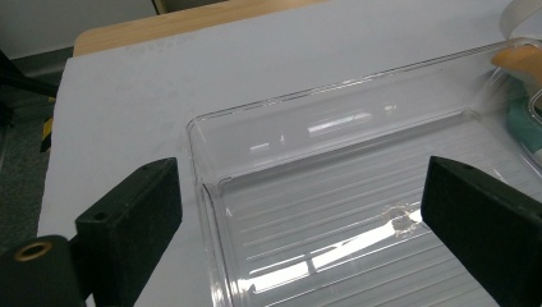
Pixel (120,64) is at a depth of 32.6 centimetres.
Of the pair pixel (165,122) and pixel (465,294), the one farther out is pixel (165,122).
From the viewpoint of this photo, pixel (114,69) is 32.2 centimetres away.
When pixel (106,291) and pixel (67,92) are compared by camera distance, the farther is pixel (67,92).
Pixel (138,252) has a depth from the camera of 7.0 centimetres.
distance from pixel (106,291) to pixel (67,92) is roughly 32.1 centimetres
